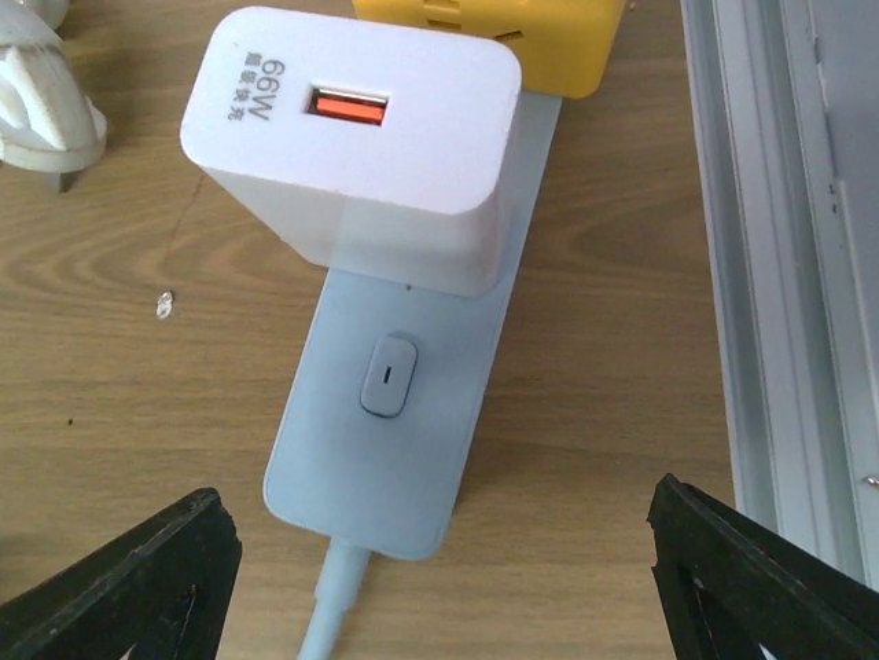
direction to move the light-blue power strip at pixel (361, 477) to reach the white plug at pixel (52, 131), left or right: left
The displacement taking the white socket block at pixel (398, 198) to the white plug at pixel (52, 131), expressed in the camera's left/right, up/down and forward/back, is 10.1 cm to the left, 3.6 cm up and 6.9 cm forward.
Compared with the white socket block at pixel (398, 198), the light-blue power strip at pixel (361, 477) is, in distance from the camera, farther.
